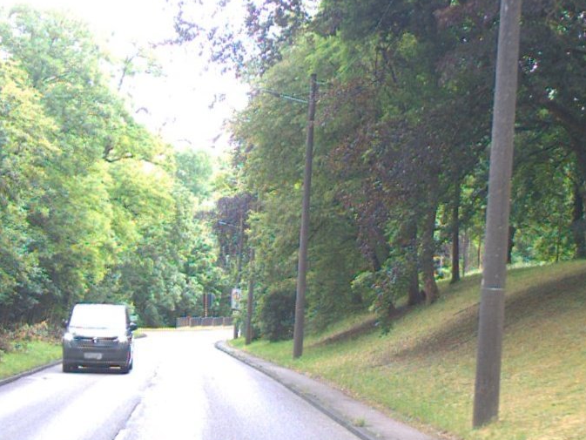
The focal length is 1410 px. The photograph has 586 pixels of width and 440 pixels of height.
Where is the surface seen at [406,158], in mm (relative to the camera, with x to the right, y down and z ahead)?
(2674, -1393, 33528)

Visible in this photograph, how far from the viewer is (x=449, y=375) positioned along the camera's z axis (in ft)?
89.7

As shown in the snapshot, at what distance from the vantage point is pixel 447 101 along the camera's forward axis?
3525cm

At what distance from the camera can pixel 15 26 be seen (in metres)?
61.6

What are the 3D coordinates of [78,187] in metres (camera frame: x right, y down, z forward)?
(-9.42, -1.33, 61.91)

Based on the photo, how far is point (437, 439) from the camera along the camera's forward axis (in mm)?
18251

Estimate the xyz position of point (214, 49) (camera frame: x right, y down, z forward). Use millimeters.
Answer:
(-1896, -3925, 34408)

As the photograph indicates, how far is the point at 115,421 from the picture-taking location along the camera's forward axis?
21.0 meters

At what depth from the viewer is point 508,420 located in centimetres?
1833

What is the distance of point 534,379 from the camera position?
22.9 meters

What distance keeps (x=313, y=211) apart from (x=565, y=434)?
3604 cm

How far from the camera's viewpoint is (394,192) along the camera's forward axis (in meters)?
35.8

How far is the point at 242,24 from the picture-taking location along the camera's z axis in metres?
33.5

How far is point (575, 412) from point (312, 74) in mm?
32775
